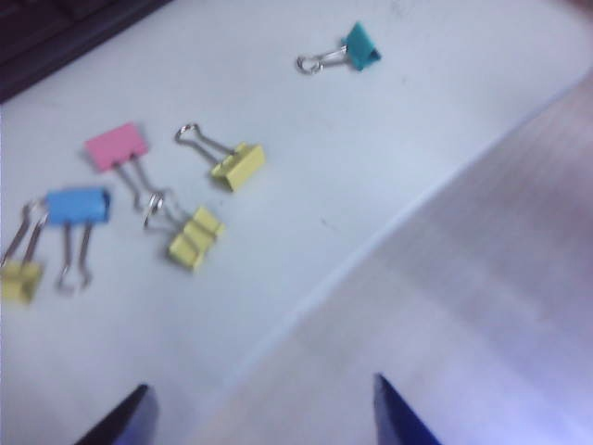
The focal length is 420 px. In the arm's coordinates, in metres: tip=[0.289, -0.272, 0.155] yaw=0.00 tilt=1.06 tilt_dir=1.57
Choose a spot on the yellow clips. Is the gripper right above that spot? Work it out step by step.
Yellow clips: pixel (21, 280)
Going straight down, the gripper lands at: (274, 432)
Offset right in the image: about -0.111 m
Offset up in the image: about 0.054 m
Image right, in the arm's axes = (cos(yaw), sin(yaw)) = (cos(0.00), sin(0.00)) = (1.000, 0.000)
Image up, in the arm's axes = (-sin(yaw), cos(yaw)) = (0.000, 1.000)
Move = offset right * image right + offset up * image up = -0.111 * (1.000, 0.000) + 0.054 * (0.000, 1.000) = (-0.111, 0.054) m
New position = tip + move = (0.289, -0.272) + (-0.111, 0.054) = (0.178, -0.218) m
Distance to move = sqrt((-0.111)^2 + 0.054^2) = 0.123 m
Lined up (within 0.02 m)? 0.123 >= 0.02, so no
